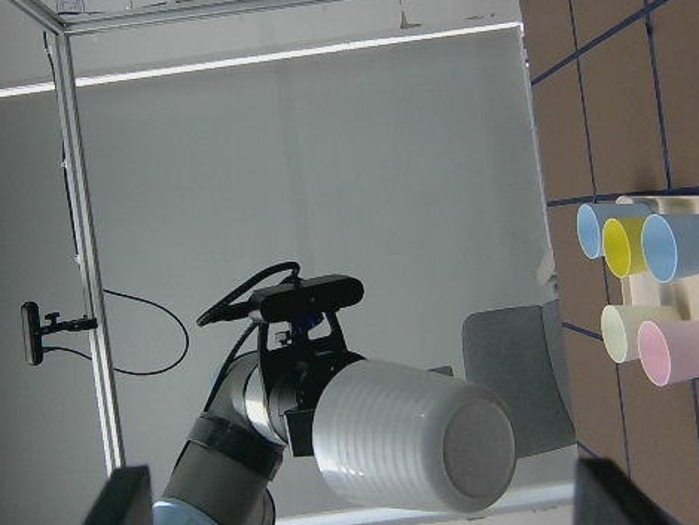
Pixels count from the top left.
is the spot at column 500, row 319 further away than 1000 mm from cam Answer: Yes.
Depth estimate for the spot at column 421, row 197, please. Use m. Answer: About 2.552 m.
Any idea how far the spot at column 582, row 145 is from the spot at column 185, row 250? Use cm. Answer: About 169.9 cm.
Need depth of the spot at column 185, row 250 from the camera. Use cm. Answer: About 254.0 cm.
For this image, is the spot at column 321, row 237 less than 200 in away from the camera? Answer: Yes.
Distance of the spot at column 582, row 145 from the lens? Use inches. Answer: About 46.2 in.
